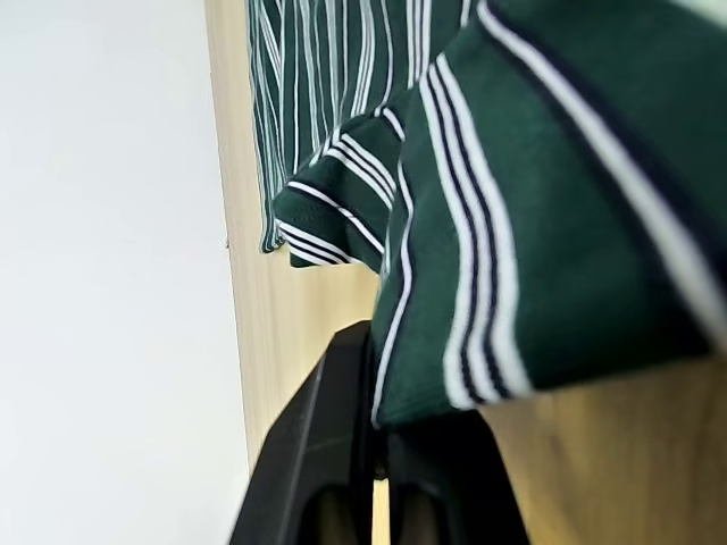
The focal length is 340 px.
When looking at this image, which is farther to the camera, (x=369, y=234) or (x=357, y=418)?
(x=369, y=234)

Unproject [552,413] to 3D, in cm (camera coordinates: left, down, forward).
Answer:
(-4.4, 2.9, 8.3)

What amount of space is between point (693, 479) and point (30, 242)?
84.2cm

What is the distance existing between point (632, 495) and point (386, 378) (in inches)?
2.51

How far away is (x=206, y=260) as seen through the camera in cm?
71.9

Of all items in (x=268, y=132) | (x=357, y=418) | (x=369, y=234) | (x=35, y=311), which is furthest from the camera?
(x=35, y=311)

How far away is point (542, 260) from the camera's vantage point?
58 mm

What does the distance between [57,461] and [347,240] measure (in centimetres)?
81.6

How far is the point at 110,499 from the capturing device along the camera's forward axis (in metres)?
0.668

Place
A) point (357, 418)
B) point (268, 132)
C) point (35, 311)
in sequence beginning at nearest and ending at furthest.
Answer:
point (357, 418), point (268, 132), point (35, 311)

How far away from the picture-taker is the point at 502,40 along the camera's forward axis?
0.220 feet

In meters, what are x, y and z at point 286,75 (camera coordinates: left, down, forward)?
(0.057, -0.147, 0.232)

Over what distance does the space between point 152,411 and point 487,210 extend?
2.677 ft

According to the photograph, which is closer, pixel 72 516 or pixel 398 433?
pixel 398 433

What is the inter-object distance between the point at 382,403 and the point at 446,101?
67 mm

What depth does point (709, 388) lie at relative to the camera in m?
0.064

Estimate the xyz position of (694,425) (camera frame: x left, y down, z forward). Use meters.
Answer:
(-0.063, 0.026, 0.067)

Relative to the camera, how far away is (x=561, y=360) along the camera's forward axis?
58mm

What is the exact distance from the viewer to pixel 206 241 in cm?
71.6

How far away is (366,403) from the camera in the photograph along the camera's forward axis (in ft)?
0.210

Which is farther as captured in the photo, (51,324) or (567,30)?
(51,324)

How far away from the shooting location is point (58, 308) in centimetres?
61.1

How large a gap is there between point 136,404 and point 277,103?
678 millimetres
